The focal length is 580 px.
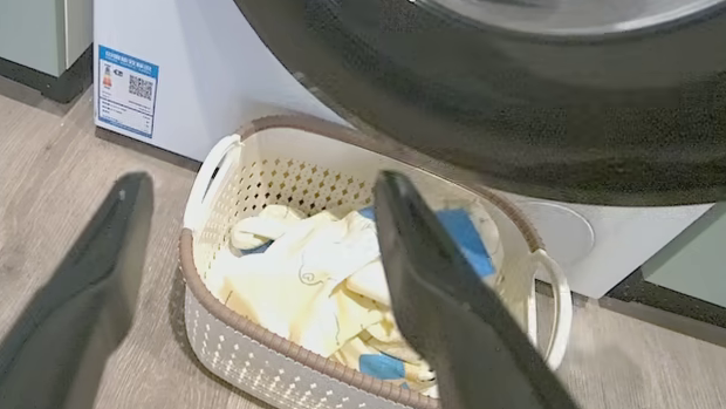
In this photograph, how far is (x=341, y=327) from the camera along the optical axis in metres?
0.483

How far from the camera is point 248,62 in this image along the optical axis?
0.521m

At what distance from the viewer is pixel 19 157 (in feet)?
1.992

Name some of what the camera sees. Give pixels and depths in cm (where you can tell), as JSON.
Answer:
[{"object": "door", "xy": [338, 35]}, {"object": "blue label", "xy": [127, 89], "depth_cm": 57.5}, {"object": "basket", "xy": [278, 376], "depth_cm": 45.3}, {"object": "clothes", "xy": [301, 281], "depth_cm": 47.6}]

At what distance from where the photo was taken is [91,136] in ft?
2.151

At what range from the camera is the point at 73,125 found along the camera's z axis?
2.154 feet

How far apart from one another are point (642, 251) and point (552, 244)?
83mm

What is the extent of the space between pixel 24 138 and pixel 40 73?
3.27 inches

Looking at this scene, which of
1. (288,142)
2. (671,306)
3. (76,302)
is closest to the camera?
(76,302)

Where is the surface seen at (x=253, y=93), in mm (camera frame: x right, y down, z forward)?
(-108, -107, 549)

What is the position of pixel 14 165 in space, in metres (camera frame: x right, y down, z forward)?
(-0.397, -0.038, 0.600)

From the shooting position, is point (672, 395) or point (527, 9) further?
point (672, 395)

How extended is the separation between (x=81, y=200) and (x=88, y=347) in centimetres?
59.4

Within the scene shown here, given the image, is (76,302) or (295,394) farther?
(295,394)

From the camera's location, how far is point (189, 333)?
0.496 m

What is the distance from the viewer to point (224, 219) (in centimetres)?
55.9

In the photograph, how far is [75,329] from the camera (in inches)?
2.81

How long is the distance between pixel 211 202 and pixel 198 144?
15.9cm
